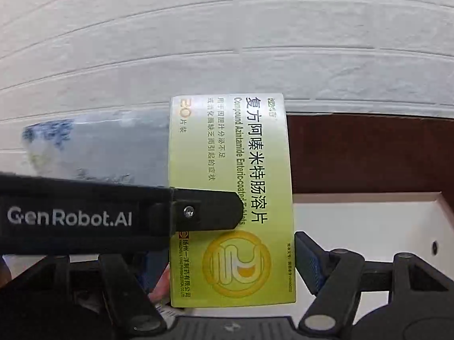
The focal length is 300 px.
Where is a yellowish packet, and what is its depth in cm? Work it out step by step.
Location: (227, 142)
Edges: (227, 94), (233, 305)
Apparent span = √((233 − 227)² + (305 − 94)²) = 211 px
Physical span ≈ 9.3 cm
Distance from the camera = focal length × physical span / apparent span = 300 × 9.3 / 211 = 13.2 cm
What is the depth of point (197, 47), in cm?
40.6
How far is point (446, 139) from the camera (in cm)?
33.0
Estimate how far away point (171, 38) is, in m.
0.409
